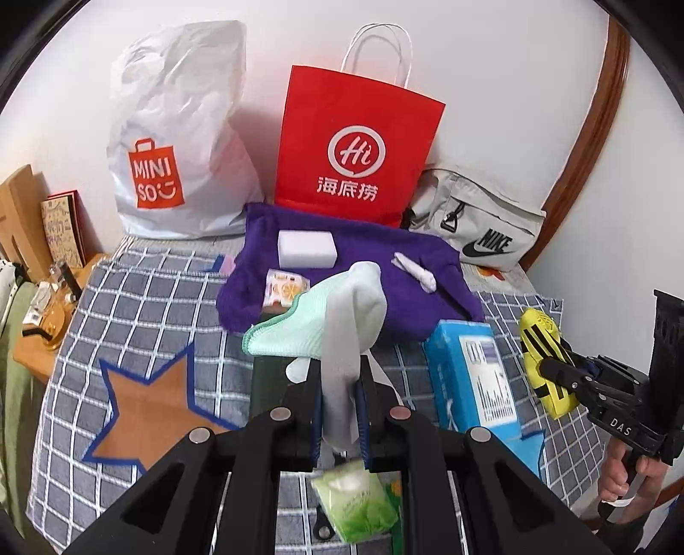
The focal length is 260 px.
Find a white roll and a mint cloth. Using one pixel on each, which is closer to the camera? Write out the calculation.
White roll: at (417, 270), depth ≈ 39.7 cm
Mint cloth: at (286, 328), depth ≈ 13.1 cm
Comparison: 13.1 < 39.7
Closer to the camera: mint cloth
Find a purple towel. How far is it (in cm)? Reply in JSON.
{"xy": [363, 240], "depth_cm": 44.3}
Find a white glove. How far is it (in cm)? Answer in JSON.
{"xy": [355, 306], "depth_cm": 11.2}
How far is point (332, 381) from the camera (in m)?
0.10
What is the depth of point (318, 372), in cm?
10.6
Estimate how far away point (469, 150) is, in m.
0.45
